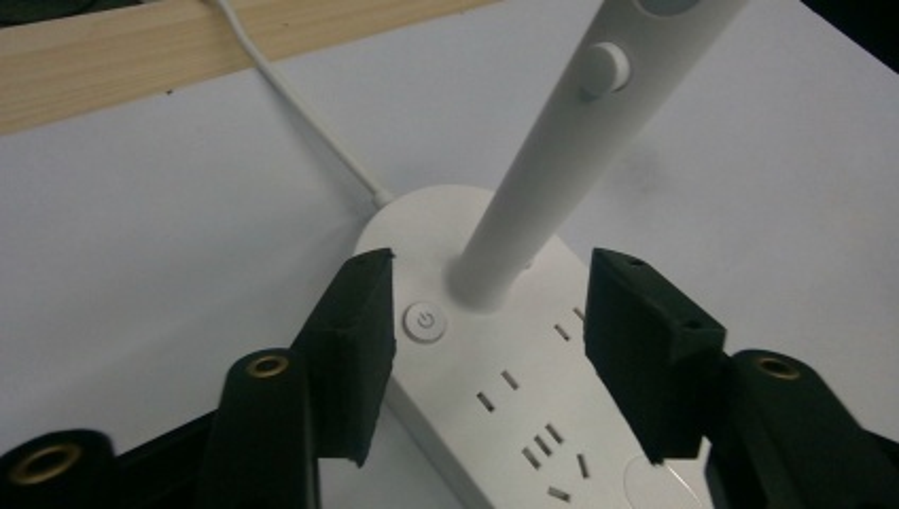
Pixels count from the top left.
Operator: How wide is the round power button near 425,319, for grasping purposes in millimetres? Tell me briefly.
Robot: 16 millimetres or so.
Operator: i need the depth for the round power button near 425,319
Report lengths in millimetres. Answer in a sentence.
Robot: It's roughly 170 millimetres from the lens.
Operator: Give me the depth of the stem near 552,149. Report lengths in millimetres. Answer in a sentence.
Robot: I'd say 108 millimetres.
